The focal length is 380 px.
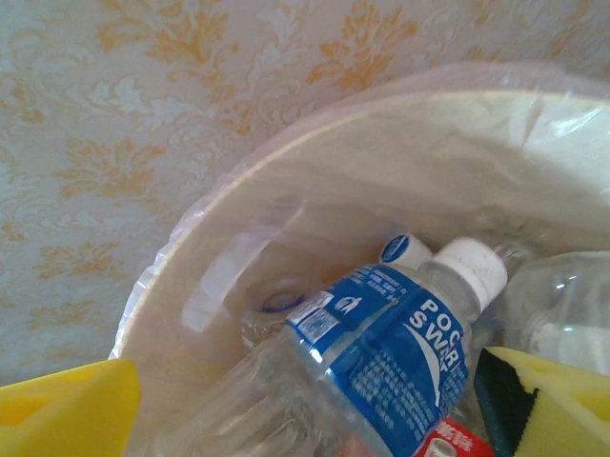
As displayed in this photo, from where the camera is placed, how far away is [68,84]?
14.5 centimetres

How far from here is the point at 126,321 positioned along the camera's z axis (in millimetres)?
142

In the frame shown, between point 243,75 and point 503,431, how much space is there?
6.42 inches

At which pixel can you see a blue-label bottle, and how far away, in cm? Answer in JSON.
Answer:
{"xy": [386, 347], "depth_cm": 13.1}

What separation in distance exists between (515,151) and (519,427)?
0.411 feet

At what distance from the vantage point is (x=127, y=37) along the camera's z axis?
5.44 inches

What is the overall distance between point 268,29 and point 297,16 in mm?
13

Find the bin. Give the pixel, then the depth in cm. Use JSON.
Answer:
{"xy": [315, 152], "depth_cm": 16.0}

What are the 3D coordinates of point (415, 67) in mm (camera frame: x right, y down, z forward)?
(65, -92, 211)

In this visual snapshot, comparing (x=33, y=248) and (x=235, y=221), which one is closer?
(x=235, y=221)

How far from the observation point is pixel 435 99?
148 mm

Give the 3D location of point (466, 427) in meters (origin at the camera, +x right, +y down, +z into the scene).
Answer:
(0.072, 0.086, 0.162)

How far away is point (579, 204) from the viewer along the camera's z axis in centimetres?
16.7

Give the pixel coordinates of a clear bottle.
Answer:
(562, 309)

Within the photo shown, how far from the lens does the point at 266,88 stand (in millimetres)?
184

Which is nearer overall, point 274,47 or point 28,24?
point 28,24

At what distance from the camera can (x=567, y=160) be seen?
153 mm

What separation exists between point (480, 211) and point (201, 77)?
16.5cm

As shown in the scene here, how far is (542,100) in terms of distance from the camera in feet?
0.456
